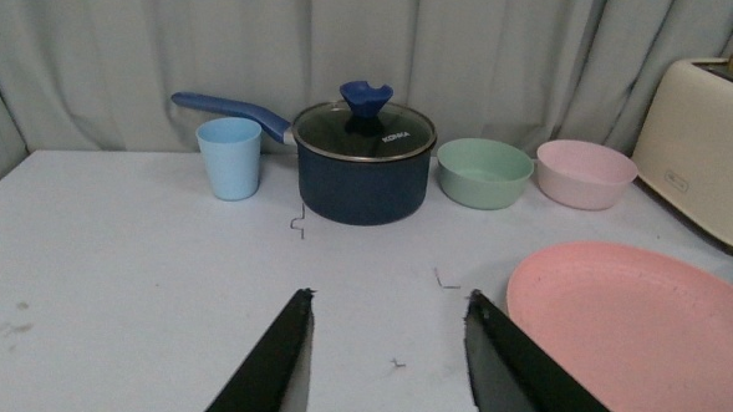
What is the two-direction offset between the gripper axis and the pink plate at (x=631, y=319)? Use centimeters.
right: 25.7, down: 25.2
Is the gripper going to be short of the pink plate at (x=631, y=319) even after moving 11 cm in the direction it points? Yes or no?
yes
